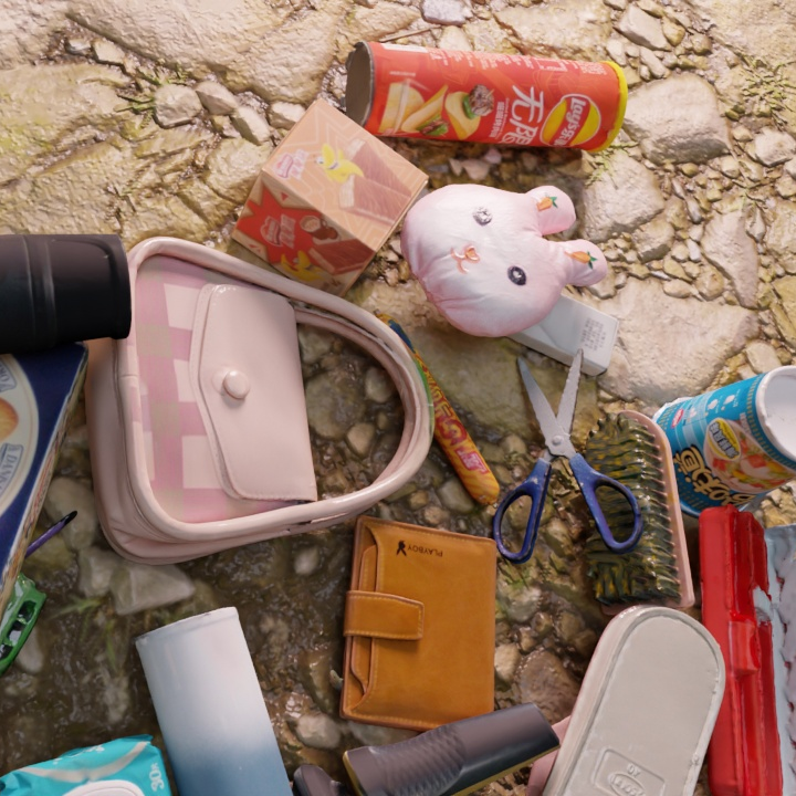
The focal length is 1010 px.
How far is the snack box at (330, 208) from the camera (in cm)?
70.8
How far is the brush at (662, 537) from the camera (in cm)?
71.5
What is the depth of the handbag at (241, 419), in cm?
66.2
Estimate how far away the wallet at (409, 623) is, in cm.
65.8
